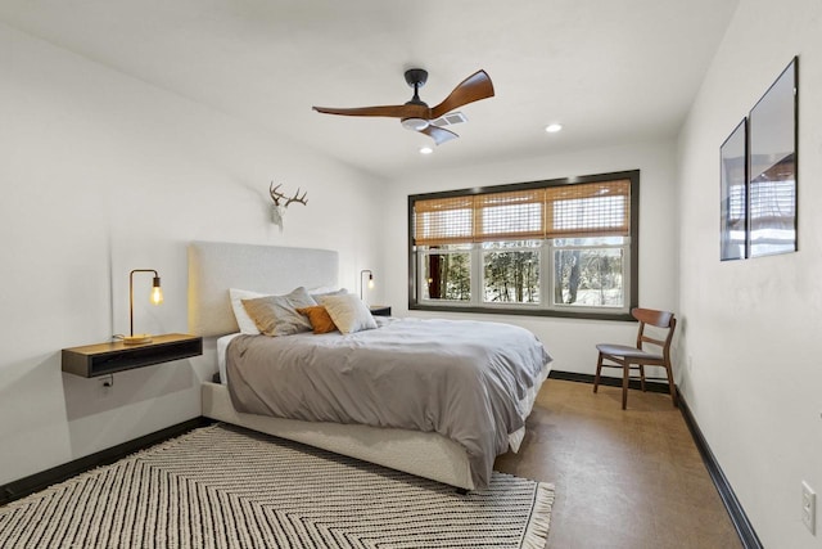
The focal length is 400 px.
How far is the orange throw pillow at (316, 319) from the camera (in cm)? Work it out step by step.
Endpoints: (296, 309), (336, 329)
Physical span ≈ 36.9 cm
Span in pixels = √((336 − 296)² + (329 − 309)²) = 45 px
Depth = focal length × physical span / span in pixels = 400 × 36.9 / 45 = 328.0 cm
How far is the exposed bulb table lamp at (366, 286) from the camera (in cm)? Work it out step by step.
Endpoints: (367, 269), (366, 300)
Physical span ≈ 40.8 cm
Span in pixels = √((367 − 366)² + (300 − 269)²) = 31 px
Depth = focal length × physical span / span in pixels = 400 × 40.8 / 31 = 526.5 cm
